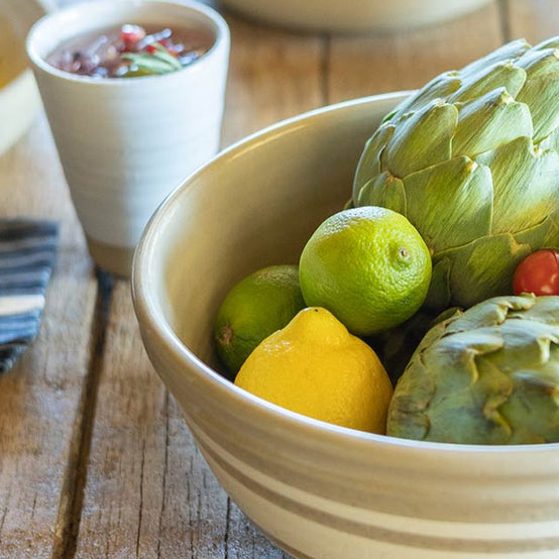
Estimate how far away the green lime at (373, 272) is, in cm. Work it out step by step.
Opposite edges: (298, 272), (432, 272)
Physical size: about 5.9 cm
Size in the image = 432 - 298 = 134 px
Focal length: about 1330 px
Distance = focal length * physical size / size in the image = 1330 * 5.9 / 134 = 58.6 cm
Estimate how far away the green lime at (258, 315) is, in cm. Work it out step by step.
Opposite edges: (214, 352), (297, 269)
Physical size: about 5.6 cm
Size in the image = sqrt((297 - 214)^2 + (352 - 269)^2) = 117 px
Distance = focal length * physical size / size in the image = 1330 * 5.6 / 117 = 63.7 cm
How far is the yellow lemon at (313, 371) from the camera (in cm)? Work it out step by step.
Opposite edges: (240, 366), (385, 428)
Physical size: about 6.6 cm
Size in the image = sqrt((385 - 240)^2 + (428 - 366)^2) = 158 px
Distance = focal length * physical size / size in the image = 1330 * 6.6 / 158 = 55.6 cm
